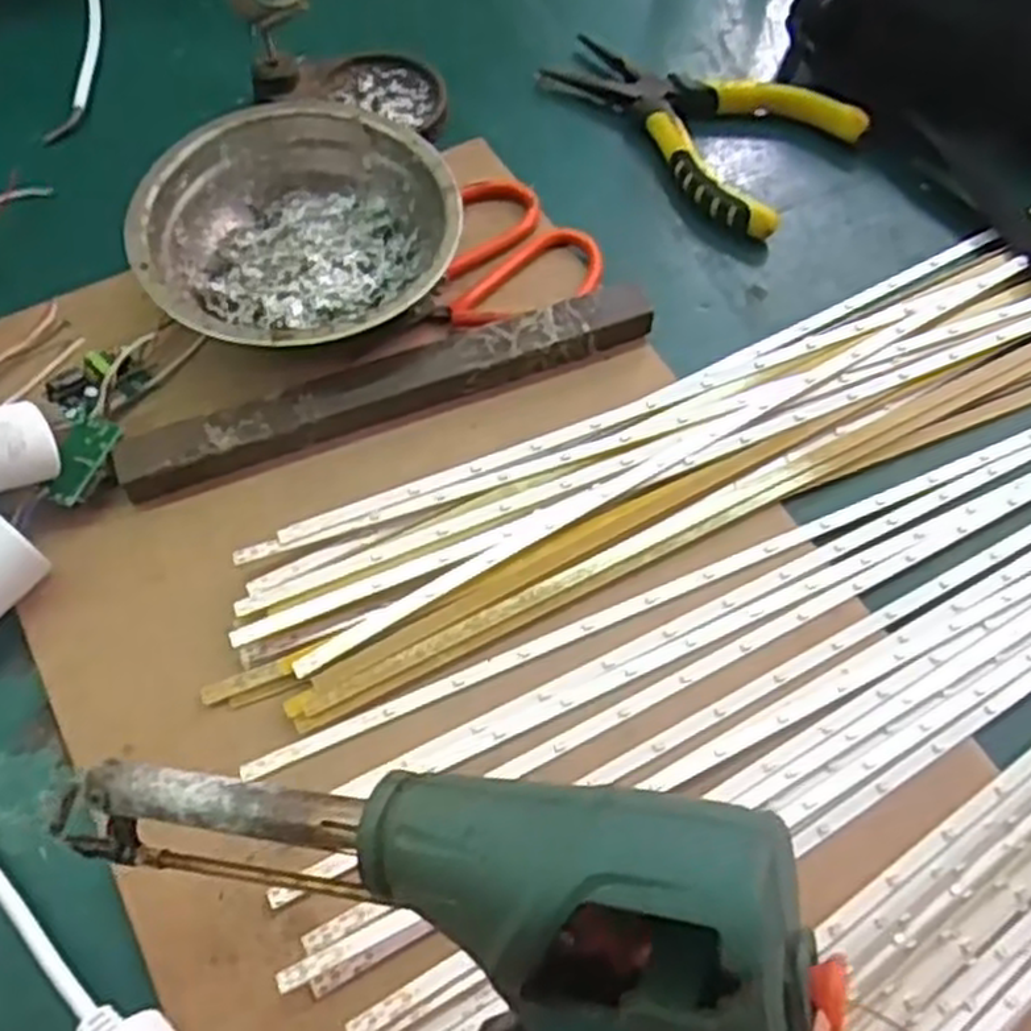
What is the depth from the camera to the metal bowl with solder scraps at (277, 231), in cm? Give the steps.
Edge pixels: (124, 224), (463, 224)
True span across the line of sight ≈ 14.0 cm
Span in pixels = 463 - 124 = 339 px
Focal length ≈ 950 px
Depth = focal length * true span / span in pixels = 950 * 14.0 / 339 = 39.2 cm
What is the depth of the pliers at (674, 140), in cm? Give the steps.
Edge pixels: (553, 69), (765, 241)
True span across the line of sight ≈ 13.1 cm
Span in pixels = sqrt((765 - 553)^2 + (241 - 69)^2) = 273 px
Depth = focal length * true span / span in pixels = 950 * 13.1 / 273 = 45.6 cm
